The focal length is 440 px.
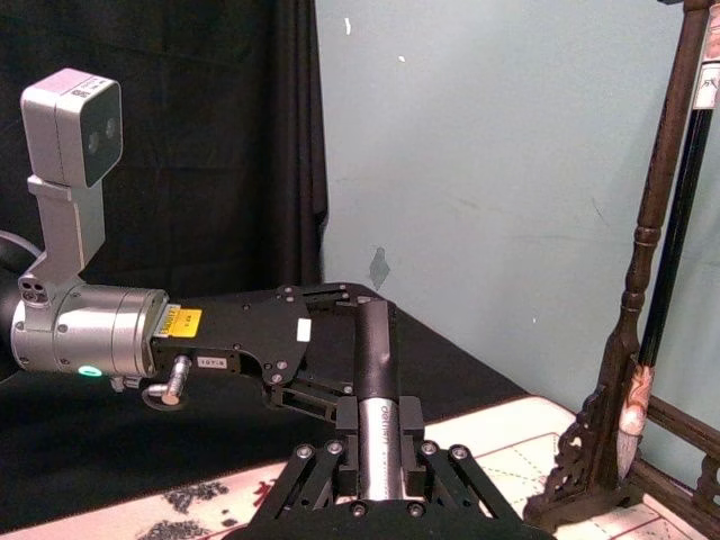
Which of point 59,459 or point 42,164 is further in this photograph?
point 59,459

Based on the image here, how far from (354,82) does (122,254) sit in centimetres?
51.8

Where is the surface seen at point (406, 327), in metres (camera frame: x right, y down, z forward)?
(0.069, 0.081, 0.625)

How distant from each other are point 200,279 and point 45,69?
421 mm

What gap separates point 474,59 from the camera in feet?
1.676

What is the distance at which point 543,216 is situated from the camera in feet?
1.458

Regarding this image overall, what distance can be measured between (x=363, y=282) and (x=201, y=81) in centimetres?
46.6

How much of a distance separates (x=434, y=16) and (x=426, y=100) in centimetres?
10.3

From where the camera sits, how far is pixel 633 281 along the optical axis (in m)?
0.254

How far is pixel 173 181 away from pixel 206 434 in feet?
1.833

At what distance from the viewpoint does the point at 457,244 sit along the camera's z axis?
57.1 centimetres

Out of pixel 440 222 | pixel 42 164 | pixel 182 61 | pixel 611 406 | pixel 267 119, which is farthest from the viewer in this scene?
pixel 267 119

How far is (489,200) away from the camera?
0.512 metres

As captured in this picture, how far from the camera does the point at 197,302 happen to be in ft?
0.936

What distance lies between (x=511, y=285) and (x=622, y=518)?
0.798 feet

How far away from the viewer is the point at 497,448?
1.228ft

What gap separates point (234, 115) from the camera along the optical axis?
0.834 meters

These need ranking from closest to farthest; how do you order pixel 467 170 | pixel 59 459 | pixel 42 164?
pixel 42 164
pixel 59 459
pixel 467 170

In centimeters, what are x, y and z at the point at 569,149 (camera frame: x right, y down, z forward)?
(19.9, -11.4, 41.3)

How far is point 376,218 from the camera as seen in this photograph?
0.760 m

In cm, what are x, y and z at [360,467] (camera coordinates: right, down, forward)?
(0.1, 6.0, 13.4)

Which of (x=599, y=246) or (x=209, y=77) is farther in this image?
(x=209, y=77)

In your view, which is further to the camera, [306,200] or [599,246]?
[306,200]
